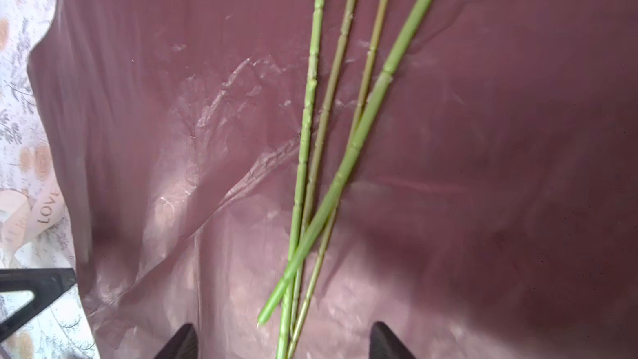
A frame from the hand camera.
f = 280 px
Suppose the camera faces due south. Is the cream lettered ribbon near column 3, row 203 on the west or east side of the green stems near column 342, row 166?
A) west
B) east
Answer: B
Suppose the green stems near column 342, row 166 leans over sideways onto the cream lettered ribbon near column 3, row 203. Which side of the green stems near column 342, row 166 should be propped, right or left, camera's view?
A) left
B) right
Answer: A
Which of the green stems near column 342, row 166 or the cream lettered ribbon near column 3, row 203 would a ball rolled straight from the camera at constant speed hit first, if aimed at each in turn?
A) the cream lettered ribbon
B) the green stems
Answer: B
